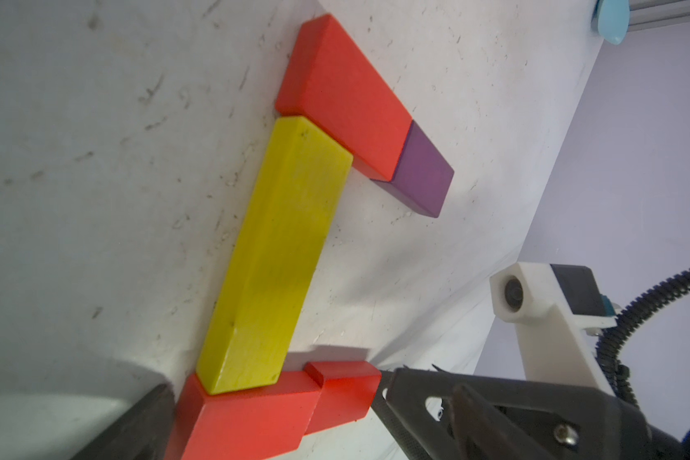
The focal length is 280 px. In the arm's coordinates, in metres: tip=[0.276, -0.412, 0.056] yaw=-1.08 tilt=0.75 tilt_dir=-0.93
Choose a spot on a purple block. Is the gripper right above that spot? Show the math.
Purple block: at (423, 174)
Spot straight below the gripper: (279, 365)
Gap right in the image: about 0.092 m
Gap up in the image: about 0.061 m
Image right, in the arm's axes = (cos(yaw), sin(yaw)) = (cos(-1.08), sin(-1.08)) = (0.471, -0.882)
Image up, in the arm's axes = (-sin(yaw), cos(yaw)) = (0.882, 0.471)
Move = gap right * image right + gap up * image up = 0.092 * (0.471, -0.882) + 0.061 * (0.882, 0.471) = (0.097, -0.052) m
New position = tip + move = (0.276, -0.412) + (0.097, -0.052) = (0.373, -0.464) m
Distance to move = sqrt(0.097^2 + (-0.052)^2) = 0.110 m
Lined up (within 0.02 m)? 0.110 >= 0.02, so no
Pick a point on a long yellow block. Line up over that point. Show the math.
Long yellow block: at (282, 248)
Spot straight below the gripper: (279, 365)
Gap right in the image: about 0.003 m
Gap up in the image: about 0.046 m
Image right, in the arm's axes = (cos(yaw), sin(yaw)) = (cos(-1.08), sin(-1.08)) = (0.471, -0.882)
Image up, in the arm's axes = (-sin(yaw), cos(yaw)) = (0.882, 0.471)
Move = gap right * image right + gap up * image up = 0.003 * (0.471, -0.882) + 0.046 * (0.882, 0.471) = (0.042, 0.019) m
New position = tip + move = (0.276, -0.412) + (0.042, 0.019) = (0.318, -0.393) m
Distance to move = sqrt(0.042^2 + 0.019^2) = 0.046 m
Lined up already (within 0.02 m)? 0.046 >= 0.02, so no
